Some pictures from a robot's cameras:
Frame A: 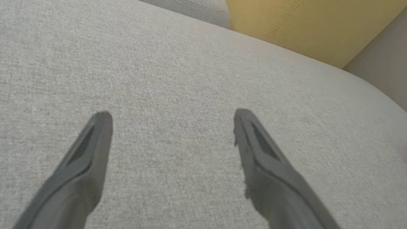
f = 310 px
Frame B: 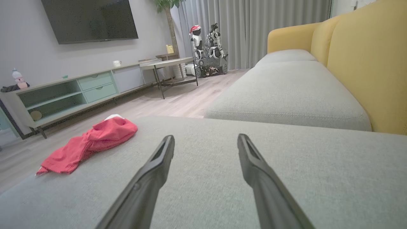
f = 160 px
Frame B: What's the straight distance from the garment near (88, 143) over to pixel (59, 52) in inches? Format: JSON {"answer_in": 86.6}
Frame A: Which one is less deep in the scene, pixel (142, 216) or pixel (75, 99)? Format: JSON {"answer": "pixel (142, 216)"}
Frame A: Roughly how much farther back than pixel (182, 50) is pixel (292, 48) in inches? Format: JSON {"answer_in": 15.1}
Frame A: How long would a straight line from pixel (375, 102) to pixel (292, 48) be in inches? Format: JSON {"answer_in": 8.1}
